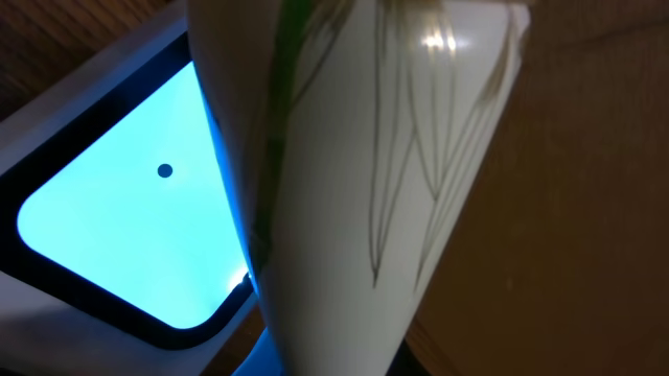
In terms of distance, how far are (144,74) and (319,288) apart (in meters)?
0.079

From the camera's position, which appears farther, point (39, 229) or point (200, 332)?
point (200, 332)

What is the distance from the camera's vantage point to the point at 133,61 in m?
0.094

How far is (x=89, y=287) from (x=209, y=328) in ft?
0.125

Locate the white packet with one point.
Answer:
[345,157]

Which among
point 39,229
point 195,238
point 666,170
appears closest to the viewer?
point 39,229

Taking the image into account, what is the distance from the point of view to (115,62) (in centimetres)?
9.2

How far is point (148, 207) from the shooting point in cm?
9.7

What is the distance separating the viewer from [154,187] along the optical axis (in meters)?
0.098

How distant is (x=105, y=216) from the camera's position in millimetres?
90

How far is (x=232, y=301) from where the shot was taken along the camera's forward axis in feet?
0.373

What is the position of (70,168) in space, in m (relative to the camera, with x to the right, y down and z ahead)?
(-0.065, -0.004, 0.084)

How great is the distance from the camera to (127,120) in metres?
0.092

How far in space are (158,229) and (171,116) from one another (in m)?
0.034

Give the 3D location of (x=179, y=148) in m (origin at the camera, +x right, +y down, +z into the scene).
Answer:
(-0.046, -0.011, 0.102)

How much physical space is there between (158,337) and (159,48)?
85 mm

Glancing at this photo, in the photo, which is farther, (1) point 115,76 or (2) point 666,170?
(2) point 666,170

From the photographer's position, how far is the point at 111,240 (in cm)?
9.1
